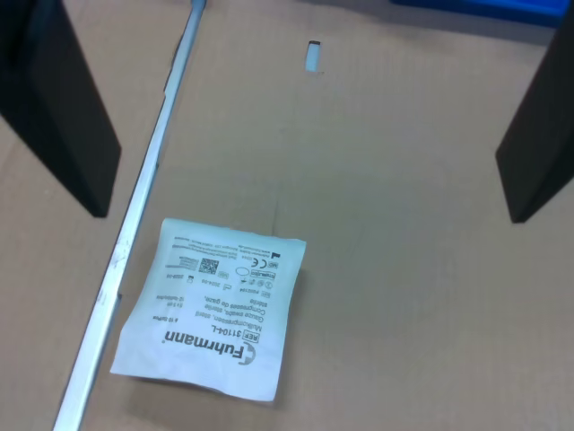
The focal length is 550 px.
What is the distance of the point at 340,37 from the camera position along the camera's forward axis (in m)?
0.39

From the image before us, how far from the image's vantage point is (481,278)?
1.010ft

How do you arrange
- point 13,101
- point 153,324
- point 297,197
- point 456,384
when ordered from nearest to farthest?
point 13,101
point 153,324
point 456,384
point 297,197

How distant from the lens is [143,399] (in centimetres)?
26.4

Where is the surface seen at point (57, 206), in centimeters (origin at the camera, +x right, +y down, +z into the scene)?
(-12.8, -0.5, 31.0)

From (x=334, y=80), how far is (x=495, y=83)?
0.360 feet

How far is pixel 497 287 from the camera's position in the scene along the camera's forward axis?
0.31m

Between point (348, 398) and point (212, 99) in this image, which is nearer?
point (348, 398)

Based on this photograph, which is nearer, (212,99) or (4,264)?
(4,264)

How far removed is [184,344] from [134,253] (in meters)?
0.08

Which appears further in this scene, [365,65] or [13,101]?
[365,65]

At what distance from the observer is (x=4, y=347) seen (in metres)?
0.27

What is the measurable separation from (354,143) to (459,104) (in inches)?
3.14

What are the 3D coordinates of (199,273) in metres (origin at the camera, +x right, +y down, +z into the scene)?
(-0.043, 0.028, 0.264)

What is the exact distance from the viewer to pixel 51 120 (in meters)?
0.09

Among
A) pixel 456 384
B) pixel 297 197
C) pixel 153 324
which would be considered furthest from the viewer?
pixel 297 197

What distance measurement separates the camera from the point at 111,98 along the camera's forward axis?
1.143ft

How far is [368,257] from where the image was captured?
309 millimetres

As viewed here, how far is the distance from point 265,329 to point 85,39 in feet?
0.79

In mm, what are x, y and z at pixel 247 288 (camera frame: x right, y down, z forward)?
(-20, 35, 262)

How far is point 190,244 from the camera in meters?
0.27

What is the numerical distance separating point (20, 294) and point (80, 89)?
0.22 m

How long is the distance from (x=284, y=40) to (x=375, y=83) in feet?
0.23
